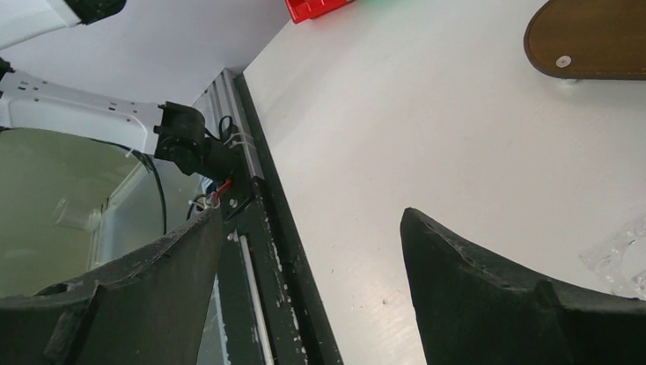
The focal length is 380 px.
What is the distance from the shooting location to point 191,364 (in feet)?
0.371

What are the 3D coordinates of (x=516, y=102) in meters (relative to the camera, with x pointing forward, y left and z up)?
(0.373, -0.190, 0.079)

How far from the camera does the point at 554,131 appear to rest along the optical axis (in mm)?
338

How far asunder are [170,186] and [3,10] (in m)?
0.474

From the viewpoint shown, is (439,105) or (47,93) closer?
(439,105)

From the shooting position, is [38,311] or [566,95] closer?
[38,311]

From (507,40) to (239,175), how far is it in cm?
42.5

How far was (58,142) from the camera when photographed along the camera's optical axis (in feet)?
2.866

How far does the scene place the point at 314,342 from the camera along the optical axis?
0.423 m

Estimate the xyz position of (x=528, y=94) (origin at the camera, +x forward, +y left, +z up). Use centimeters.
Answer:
(36.7, -19.9, 8.5)

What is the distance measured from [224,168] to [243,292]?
0.208m

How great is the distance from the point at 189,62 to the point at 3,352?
86.4 cm

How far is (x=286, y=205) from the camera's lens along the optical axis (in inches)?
21.41

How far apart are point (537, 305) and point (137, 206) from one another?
0.946 metres

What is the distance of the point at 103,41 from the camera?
74.0 cm

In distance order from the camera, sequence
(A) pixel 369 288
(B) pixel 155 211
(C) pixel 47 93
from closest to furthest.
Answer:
(A) pixel 369 288, (C) pixel 47 93, (B) pixel 155 211

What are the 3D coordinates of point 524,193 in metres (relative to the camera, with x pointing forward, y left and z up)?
(0.335, -0.176, -0.010)

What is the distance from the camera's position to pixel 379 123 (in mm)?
481

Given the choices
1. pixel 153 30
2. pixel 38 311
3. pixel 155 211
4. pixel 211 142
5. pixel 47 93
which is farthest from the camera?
pixel 155 211

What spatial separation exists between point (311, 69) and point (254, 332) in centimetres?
41.2

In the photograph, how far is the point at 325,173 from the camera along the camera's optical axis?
513 millimetres

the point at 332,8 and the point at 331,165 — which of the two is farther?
the point at 332,8

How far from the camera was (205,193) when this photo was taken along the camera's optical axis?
2.274ft
